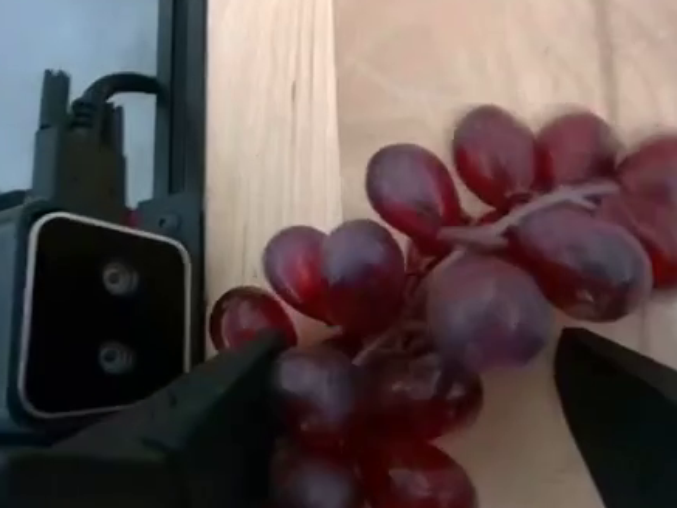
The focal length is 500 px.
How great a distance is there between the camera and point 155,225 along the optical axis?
0.132 metres

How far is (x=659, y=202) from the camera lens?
88 millimetres

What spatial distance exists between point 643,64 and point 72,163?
126mm

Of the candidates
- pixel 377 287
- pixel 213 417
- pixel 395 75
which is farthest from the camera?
pixel 395 75

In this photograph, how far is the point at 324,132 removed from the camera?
0.127 metres

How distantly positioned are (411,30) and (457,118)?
29mm

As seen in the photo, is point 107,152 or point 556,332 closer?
point 556,332

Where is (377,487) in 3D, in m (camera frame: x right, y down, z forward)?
(0.007, 0.041, 0.087)

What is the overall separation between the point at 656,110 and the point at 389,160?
2.15 inches

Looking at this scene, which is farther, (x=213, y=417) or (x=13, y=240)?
(x=13, y=240)

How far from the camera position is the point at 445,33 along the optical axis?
119 mm

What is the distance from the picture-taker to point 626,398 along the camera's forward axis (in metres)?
0.075

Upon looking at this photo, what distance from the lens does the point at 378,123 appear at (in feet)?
0.396

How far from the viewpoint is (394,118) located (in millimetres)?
119

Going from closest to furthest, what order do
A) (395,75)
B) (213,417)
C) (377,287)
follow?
1. (213,417)
2. (377,287)
3. (395,75)

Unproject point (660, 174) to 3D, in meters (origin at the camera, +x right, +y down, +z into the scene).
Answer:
(0.060, -0.015, 0.088)

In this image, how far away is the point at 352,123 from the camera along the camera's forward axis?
0.124 m

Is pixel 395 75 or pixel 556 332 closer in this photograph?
pixel 556 332

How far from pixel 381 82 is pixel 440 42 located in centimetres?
1.7

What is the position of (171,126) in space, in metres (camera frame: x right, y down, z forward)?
(-0.048, -0.037, 0.147)

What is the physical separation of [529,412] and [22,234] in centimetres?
10.1

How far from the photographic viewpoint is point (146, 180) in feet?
0.469

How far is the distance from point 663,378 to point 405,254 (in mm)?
48
